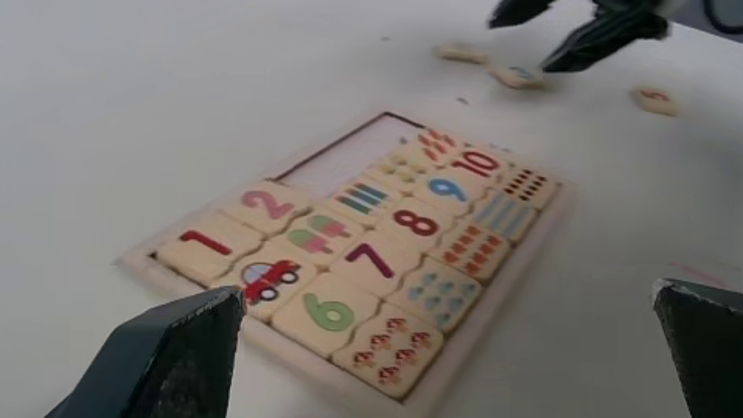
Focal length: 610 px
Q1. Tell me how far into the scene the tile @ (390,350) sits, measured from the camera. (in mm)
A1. 213 millimetres

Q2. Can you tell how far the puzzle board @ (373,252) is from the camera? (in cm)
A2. 25.5 centimetres

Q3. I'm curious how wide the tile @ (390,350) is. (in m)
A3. 0.028 metres

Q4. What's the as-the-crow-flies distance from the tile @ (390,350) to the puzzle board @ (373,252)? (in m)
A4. 0.054 metres

